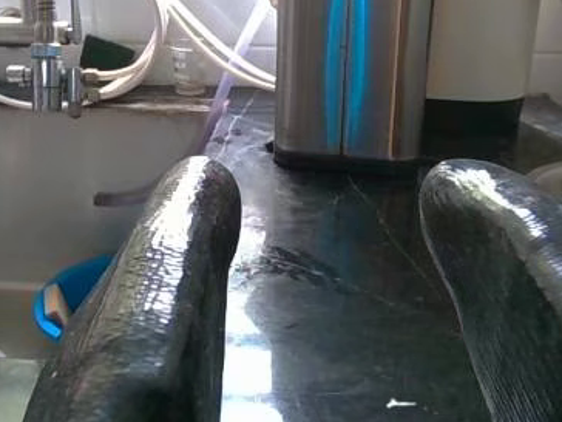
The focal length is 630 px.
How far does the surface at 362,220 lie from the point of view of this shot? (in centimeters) 36.8cm, roughly.
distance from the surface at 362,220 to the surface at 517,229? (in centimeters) About 29.5cm apart.
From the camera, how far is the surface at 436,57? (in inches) Its depth is about 19.9in.
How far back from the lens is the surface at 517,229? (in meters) Roughly 0.074m.
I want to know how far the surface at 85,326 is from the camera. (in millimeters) Somewhere near 61mm.
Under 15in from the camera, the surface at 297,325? yes
